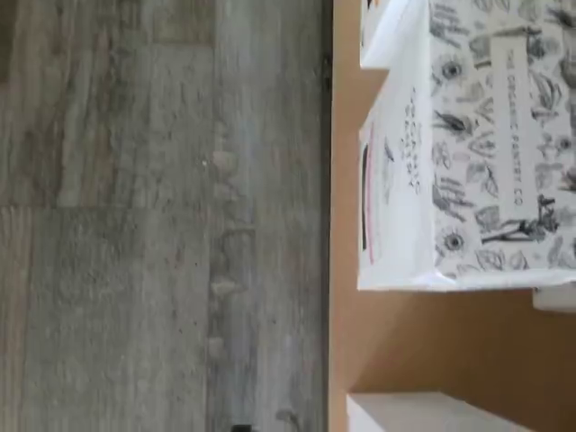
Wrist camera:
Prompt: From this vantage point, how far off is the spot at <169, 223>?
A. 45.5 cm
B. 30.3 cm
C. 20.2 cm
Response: A

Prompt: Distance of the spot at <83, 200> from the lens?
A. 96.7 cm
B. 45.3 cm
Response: B

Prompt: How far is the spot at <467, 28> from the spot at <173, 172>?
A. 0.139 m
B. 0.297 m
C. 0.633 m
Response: B

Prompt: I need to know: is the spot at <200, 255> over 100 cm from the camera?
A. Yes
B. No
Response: B

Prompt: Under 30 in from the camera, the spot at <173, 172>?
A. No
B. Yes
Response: B

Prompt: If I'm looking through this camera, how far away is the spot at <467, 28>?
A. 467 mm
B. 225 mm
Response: B

